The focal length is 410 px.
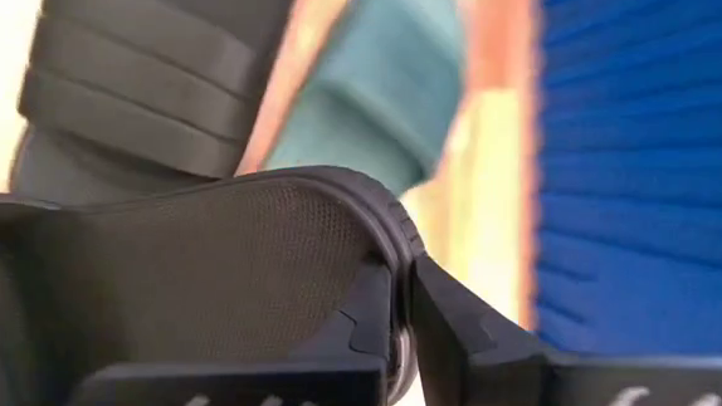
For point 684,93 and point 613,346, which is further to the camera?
point 613,346

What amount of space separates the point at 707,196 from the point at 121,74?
36.7cm

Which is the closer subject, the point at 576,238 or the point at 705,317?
the point at 705,317

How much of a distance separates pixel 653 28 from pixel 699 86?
54 millimetres

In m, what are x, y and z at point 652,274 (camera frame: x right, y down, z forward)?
(0.225, 0.056, 0.312)

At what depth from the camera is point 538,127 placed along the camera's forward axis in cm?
36.7

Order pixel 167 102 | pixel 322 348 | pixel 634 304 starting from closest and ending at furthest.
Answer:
1. pixel 322 348
2. pixel 167 102
3. pixel 634 304

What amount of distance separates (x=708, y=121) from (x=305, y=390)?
326mm

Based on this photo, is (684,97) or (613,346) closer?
(684,97)

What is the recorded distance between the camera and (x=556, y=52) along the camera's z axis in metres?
0.365

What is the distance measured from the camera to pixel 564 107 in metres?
0.367

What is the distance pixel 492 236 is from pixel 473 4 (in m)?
0.193

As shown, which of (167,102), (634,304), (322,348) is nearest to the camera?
(322,348)

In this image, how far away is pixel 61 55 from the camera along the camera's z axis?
0.211 meters

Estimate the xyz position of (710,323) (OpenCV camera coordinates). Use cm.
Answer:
(23.9, 8.3, 27.6)

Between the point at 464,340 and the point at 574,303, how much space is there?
0.377 meters

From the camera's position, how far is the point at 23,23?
22.5cm

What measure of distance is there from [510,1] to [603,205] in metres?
0.190

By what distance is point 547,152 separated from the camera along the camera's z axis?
37.4cm

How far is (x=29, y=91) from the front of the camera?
21.3cm

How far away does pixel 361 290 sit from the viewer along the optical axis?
84mm

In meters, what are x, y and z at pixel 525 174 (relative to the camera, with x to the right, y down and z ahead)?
(0.146, -0.026, 0.362)

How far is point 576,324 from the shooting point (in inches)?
15.16
